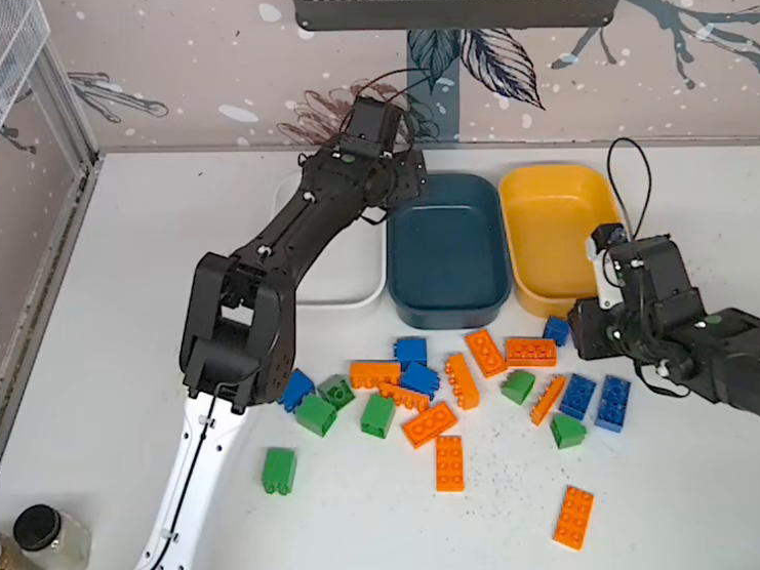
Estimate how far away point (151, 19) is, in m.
1.086
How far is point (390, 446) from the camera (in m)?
0.904
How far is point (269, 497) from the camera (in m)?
0.867
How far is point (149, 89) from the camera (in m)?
1.194
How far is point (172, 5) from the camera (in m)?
1.077
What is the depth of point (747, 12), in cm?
109.6
